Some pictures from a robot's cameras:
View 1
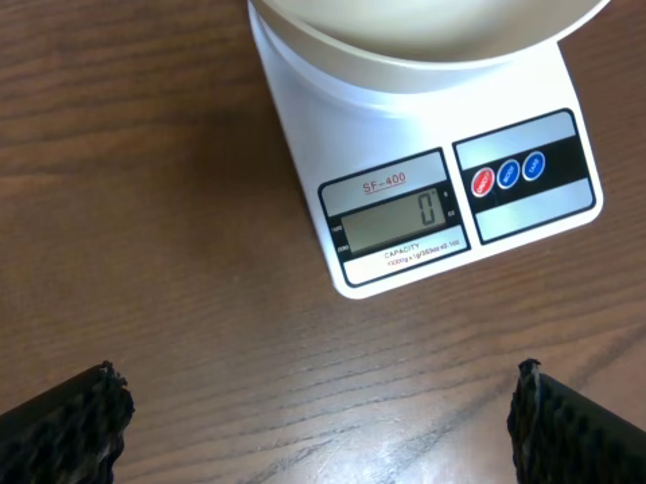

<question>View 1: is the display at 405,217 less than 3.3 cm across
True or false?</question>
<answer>true</answer>
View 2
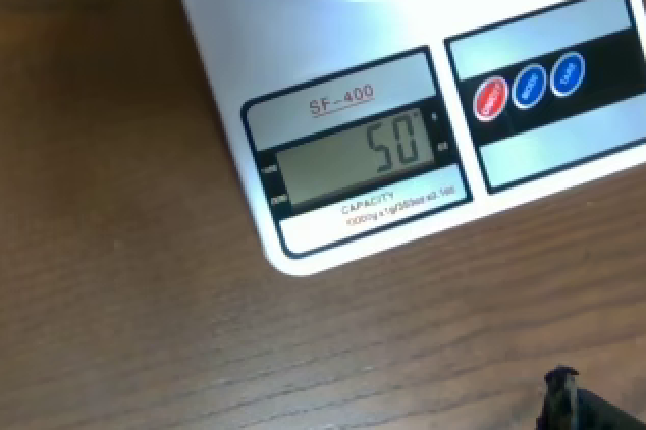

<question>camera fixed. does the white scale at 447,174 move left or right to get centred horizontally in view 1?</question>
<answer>left</answer>
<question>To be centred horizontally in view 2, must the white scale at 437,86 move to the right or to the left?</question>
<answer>left</answer>
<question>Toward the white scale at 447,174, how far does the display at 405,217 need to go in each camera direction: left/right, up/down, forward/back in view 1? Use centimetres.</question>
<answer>2.2 cm to the right, 2.2 cm up, 0.1 cm forward</answer>
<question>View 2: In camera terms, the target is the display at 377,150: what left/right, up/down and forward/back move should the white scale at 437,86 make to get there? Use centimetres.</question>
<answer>2.0 cm to the left, 2.1 cm down, 0.0 cm back</answer>
